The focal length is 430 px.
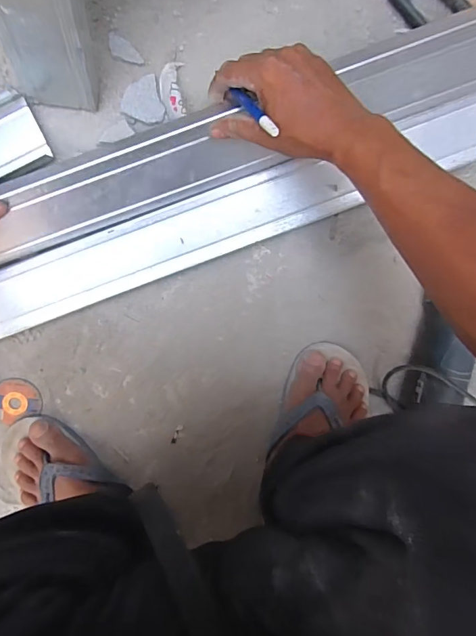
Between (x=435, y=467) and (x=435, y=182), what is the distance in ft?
0.756

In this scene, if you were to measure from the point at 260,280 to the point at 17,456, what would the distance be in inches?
15.27

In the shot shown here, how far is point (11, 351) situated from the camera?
1.715 feet

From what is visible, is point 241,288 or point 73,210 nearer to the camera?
point 73,210

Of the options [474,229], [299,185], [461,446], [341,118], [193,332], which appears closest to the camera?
[461,446]

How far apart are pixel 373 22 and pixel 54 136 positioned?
1.310 ft

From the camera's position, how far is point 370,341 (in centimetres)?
57.8

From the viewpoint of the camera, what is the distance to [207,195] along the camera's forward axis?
0.483 m

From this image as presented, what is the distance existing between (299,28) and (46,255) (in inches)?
15.68

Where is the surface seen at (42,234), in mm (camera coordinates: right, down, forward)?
(-223, -95, 464)

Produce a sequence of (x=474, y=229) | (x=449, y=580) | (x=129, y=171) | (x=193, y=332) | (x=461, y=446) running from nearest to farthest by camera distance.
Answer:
(x=449, y=580) < (x=461, y=446) < (x=474, y=229) < (x=129, y=171) < (x=193, y=332)

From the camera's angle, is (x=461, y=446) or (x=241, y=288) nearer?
(x=461, y=446)

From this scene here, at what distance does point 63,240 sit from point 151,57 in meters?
0.235

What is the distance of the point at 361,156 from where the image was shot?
35.5 cm

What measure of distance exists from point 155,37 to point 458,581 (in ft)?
1.829

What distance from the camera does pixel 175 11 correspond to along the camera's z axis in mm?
488

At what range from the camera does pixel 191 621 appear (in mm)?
304

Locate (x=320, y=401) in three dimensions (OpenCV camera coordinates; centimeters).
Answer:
(10.0, 10.3, 54.3)

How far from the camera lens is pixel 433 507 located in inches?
6.57

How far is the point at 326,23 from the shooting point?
511 mm

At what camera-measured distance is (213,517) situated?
0.590 metres

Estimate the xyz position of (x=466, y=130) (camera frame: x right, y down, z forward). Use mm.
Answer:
(259, -215, 512)

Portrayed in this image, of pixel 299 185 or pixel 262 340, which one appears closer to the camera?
pixel 299 185
